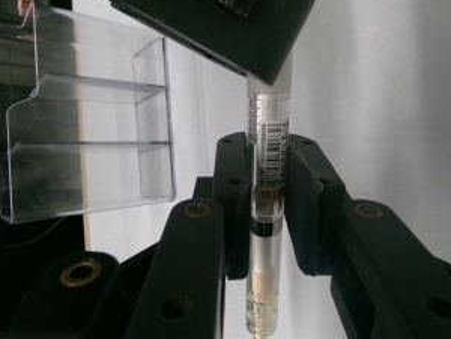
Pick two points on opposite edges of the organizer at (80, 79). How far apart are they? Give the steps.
Physical size ≈ 12.3 cm
Opposite edges: (76, 14), (88, 211)
Size in pixels = √((88 − 76)² + (211 − 14)²) = 197 px
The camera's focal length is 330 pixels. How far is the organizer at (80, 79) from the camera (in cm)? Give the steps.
Depth = focal length × physical size ÷ size in pixels = 330 × 12.3 ÷ 197 = 20.6 cm
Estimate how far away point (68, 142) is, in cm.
19.7
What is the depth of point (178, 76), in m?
0.235
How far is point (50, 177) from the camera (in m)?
0.189
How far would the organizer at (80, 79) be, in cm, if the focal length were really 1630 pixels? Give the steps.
Depth = focal length × physical size ÷ size in pixels = 1630 × 12.3 ÷ 197 = 101.8 cm
